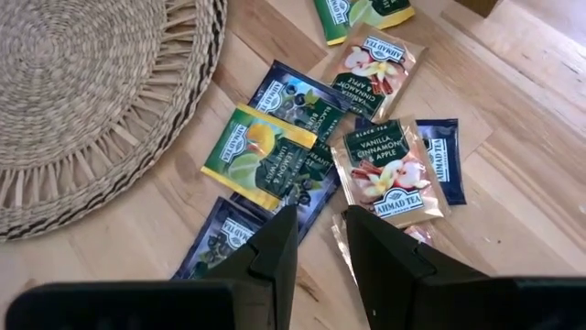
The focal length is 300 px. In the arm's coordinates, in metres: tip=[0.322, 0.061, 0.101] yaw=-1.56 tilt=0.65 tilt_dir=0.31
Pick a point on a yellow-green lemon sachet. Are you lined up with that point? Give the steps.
Yellow-green lemon sachet: pixel (259, 152)
Spot straight below the gripper: (343, 229)
Error right in the image ≈ -0.059 m
Error up in the image ≈ 0.056 m
Image right, in the arm's axes = (cos(yaw), sin(yaw)) = (cos(-1.56), sin(-1.56)) = (0.011, -1.000)
Image up, in the arm's axes = (-sin(yaw), cos(yaw)) = (1.000, 0.011)
Move = error right × image right + error up × image up = -0.059 × (0.011, -1.000) + 0.056 × (1.000, 0.011) = (0.055, 0.060) m
New position = tip + move = (0.322, 0.061) + (0.055, 0.060) = (0.377, 0.121) m
Distance to move = √(0.055² + 0.060²) = 0.081 m
Lined up (within 0.02 m)? 0.081 ≥ 0.02, so no
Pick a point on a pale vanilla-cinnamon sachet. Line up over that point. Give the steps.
Pale vanilla-cinnamon sachet: pixel (391, 172)
Spot straight below the gripper: (343, 229)
Error right in the image ≈ 0.034 m
Error up in the image ≈ 0.038 m
Image right, in the arm's axes = (cos(yaw), sin(yaw)) = (cos(-1.56), sin(-1.56)) = (0.011, -1.000)
Image up, in the arm's axes = (-sin(yaw), cos(yaw)) = (1.000, 0.011)
Move = error right × image right + error up × image up = 0.034 × (0.011, -1.000) + 0.038 × (1.000, 0.011) = (0.038, -0.034) m
New position = tip + move = (0.322, 0.061) + (0.038, -0.034) = (0.360, 0.027) m
Distance to move = √(0.038² + (-0.034)²) = 0.051 m
Lined up already (within 0.02 m)? 0.051 ≥ 0.02, so no
